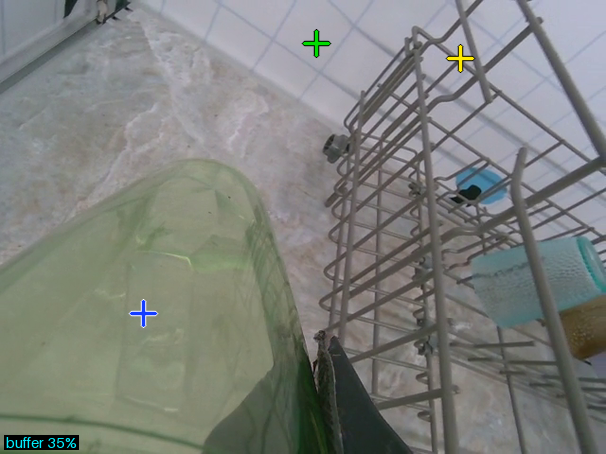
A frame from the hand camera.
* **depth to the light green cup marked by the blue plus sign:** 25.4 centimetres
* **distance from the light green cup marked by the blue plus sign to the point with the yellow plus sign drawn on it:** 41.9 centimetres
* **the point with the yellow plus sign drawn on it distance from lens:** 41.9 centimetres
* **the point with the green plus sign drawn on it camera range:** 46.1 centimetres
